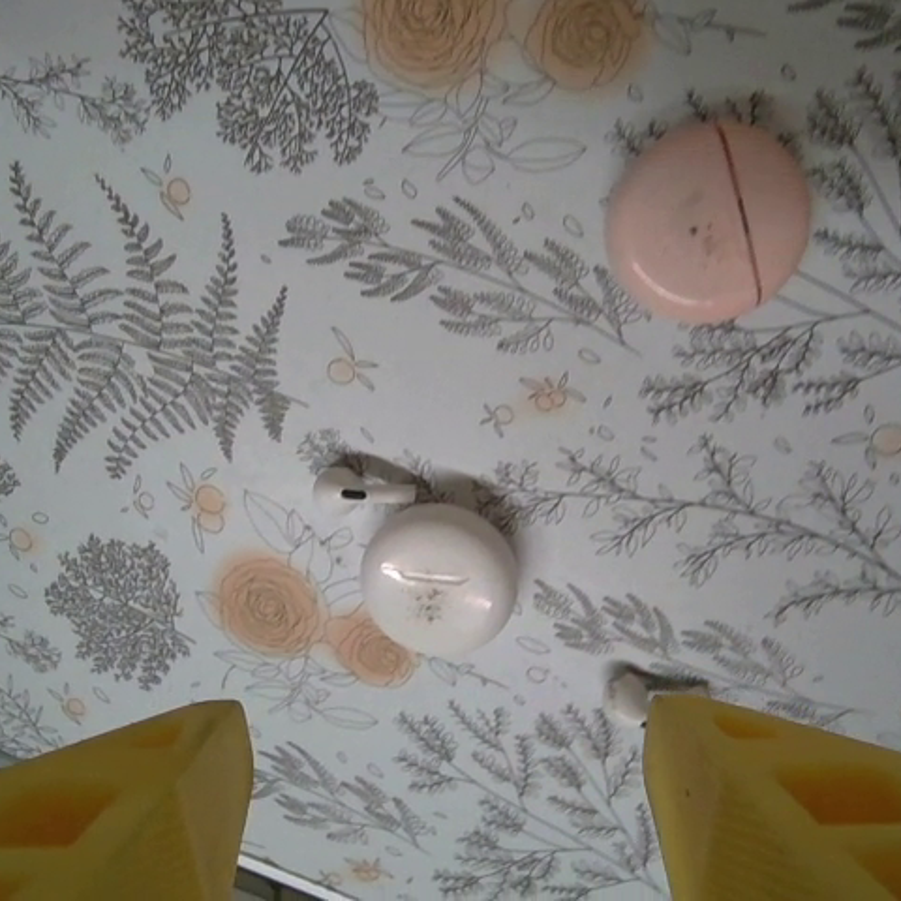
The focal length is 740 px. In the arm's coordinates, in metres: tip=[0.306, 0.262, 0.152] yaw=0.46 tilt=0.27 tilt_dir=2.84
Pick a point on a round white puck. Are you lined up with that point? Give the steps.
Round white puck: at (438, 580)
Spot straight below the gripper: (530, 454)
Gap right in the image ~ -0.026 m
Gap up in the image ~ -0.034 m
Image right, in the arm's axes = (cos(yaw), sin(yaw)) = (cos(0.46), sin(0.46)) = (0.896, 0.444)
Image up, in the arm's axes = (-sin(yaw), cos(yaw)) = (-0.444, 0.896)
Move = gap right * image right + gap up * image up = -0.026 * (0.896, 0.444) + (-0.034) * (-0.444, 0.896) = (-0.008, -0.042) m
Goal = tip + move = (0.306, 0.262) + (-0.008, -0.042) = (0.298, 0.220) m
Distance to move = sqrt((-0.008)**2 + (-0.042)**2) = 0.043 m
Lined up (within 0.02 m)? 0.043 >= 0.02, so no
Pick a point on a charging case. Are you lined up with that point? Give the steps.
Charging case: at (710, 220)
Spot straight below the gripper: (530, 454)
Gap right in the image ~ 0.044 m
Gap up in the image ~ 0.067 m
Image right, in the arm's axes = (cos(yaw), sin(yaw)) = (cos(0.46), sin(0.46)) = (0.896, 0.444)
Image up, in the arm's axes = (-sin(yaw), cos(yaw)) = (-0.444, 0.896)
Move = gap right * image right + gap up * image up = 0.044 * (0.896, 0.444) + 0.067 * (-0.444, 0.896) = (0.010, 0.080) m
Goal = tip + move = (0.306, 0.262) + (0.010, 0.080) = (0.316, 0.342) m
Distance to move = sqrt(0.010**2 + 0.080**2) = 0.081 m
Lined up (within 0.02 m)? 0.081 >= 0.02, so no
